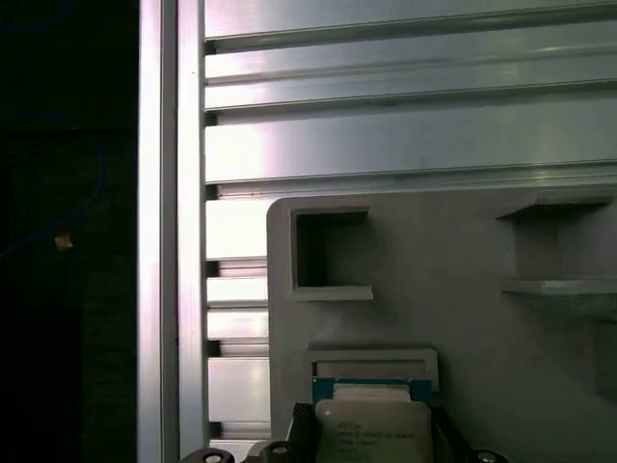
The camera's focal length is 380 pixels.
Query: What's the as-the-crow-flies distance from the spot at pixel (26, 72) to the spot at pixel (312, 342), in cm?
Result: 150 cm.
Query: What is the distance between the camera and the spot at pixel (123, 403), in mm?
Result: 1121 mm.
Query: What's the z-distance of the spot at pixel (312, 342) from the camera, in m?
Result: 0.16 m.
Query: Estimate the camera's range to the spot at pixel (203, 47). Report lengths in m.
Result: 0.19 m.
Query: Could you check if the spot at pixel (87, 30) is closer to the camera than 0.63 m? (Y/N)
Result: N.
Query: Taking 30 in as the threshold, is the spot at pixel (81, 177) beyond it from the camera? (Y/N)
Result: Y.
